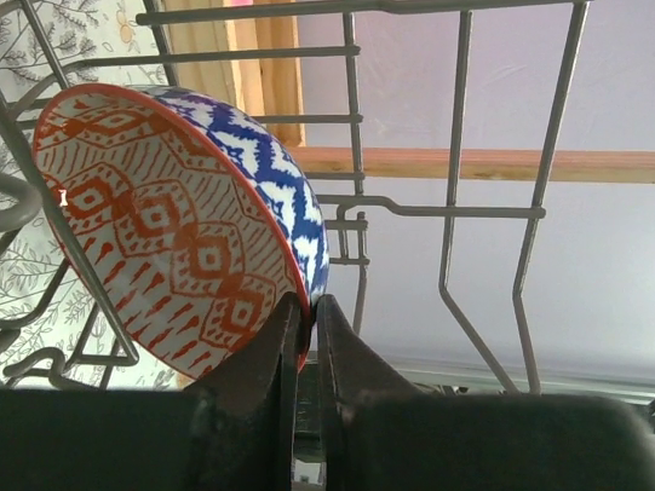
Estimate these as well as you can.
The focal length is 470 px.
### What's the camera's distance to the surface at (303, 3)?
Roughly 6.8 in from the viewpoint.

### Which is at less depth: the surface at (296, 175) or the blue bowl at (170, 223)?
The surface at (296, 175) is closer.

### Estimate how far from the lens the surface at (581, 22) is.
Maybe 6.2 in.

### how far away is the surface at (303, 3) from the blue bowl at (170, 223)
My estimate is 3.9 in.

### Now find how far the surface at (302, 304) is from the surface at (635, 157).
approx 17.5 in

